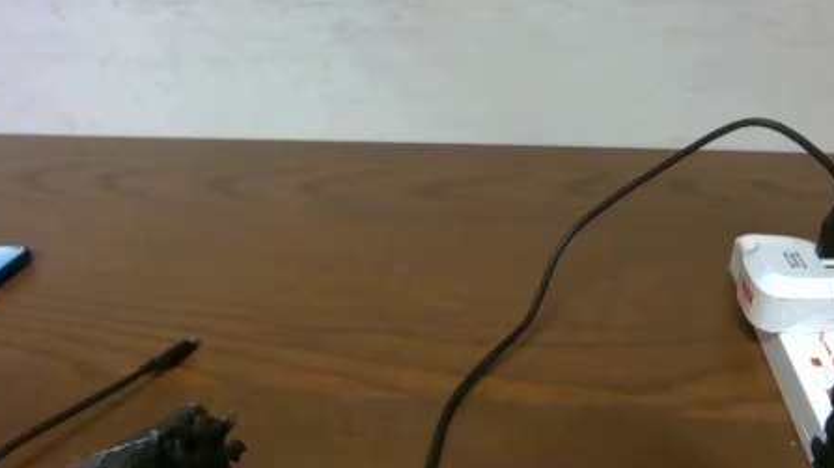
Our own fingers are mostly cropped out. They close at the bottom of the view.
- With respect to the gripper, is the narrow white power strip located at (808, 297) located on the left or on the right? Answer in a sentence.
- The side of the gripper that the narrow white power strip located at (808, 297) is on is the right.
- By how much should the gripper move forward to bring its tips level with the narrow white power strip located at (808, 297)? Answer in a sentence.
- The forward distance from the fingertips along the gripper's axis to the narrow white power strip located at (808, 297) is 20.2 cm.
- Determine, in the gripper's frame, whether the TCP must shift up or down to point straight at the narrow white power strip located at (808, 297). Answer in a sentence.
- In gripper coordinates, the vertical direction toward the narrow white power strip located at (808, 297) is down.
